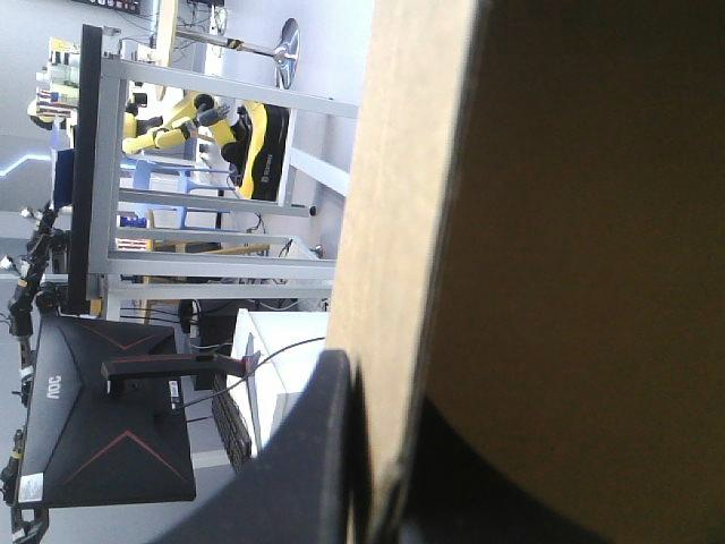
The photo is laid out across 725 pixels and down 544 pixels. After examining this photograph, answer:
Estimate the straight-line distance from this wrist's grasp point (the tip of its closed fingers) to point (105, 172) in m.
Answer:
1.774

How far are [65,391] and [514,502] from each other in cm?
166.4

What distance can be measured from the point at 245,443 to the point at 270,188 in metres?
1.791

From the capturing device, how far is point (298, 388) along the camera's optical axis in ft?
5.475

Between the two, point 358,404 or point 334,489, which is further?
point 358,404

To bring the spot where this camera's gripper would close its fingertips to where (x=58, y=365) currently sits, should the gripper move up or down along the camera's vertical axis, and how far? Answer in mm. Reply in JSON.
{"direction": "down", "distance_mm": 307}

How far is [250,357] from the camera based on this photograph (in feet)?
6.157

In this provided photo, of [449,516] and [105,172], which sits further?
[105,172]

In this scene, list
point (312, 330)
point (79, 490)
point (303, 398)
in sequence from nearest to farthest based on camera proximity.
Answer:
point (303, 398)
point (79, 490)
point (312, 330)

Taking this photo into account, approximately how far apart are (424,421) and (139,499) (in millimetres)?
1424

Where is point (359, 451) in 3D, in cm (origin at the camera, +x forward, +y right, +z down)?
(9.2, 0.0, 3.4)

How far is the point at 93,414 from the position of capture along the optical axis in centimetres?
143.6

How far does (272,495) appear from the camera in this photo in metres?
0.067

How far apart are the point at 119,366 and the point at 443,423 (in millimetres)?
1584

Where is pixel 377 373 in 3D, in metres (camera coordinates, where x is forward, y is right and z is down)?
(0.088, 0.003, 0.020)

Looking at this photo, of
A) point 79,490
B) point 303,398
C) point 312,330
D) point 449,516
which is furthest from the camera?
point 312,330

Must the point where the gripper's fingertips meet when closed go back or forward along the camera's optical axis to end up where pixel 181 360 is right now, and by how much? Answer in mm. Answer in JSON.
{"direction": "forward", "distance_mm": 1489}

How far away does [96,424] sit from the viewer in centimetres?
141.0

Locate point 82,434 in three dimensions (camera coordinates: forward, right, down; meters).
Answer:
(1.377, -0.671, 0.464)

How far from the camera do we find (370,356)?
0.096m

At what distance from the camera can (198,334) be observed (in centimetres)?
275.5

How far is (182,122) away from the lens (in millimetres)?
3183

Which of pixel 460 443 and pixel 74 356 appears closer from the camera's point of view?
pixel 460 443

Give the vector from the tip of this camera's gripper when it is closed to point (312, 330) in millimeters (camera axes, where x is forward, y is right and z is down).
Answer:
(1968, -173, 291)

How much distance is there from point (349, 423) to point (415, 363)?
0.028 meters

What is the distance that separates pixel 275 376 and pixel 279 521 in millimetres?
1709

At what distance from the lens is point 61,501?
1241 mm
